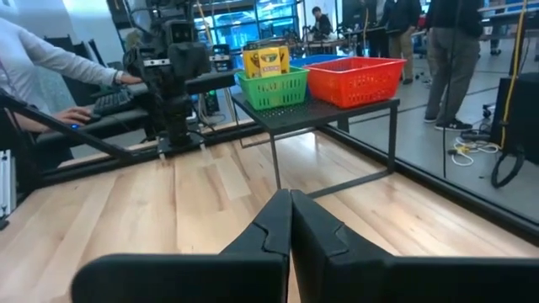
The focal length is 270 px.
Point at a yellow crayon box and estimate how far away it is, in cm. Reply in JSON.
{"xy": [268, 54], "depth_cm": 46.1}
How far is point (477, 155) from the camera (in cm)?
217.3
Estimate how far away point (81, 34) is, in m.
3.24
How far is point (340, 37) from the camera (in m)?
4.43
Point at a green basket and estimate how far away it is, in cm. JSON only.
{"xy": [272, 92], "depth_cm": 46.3}
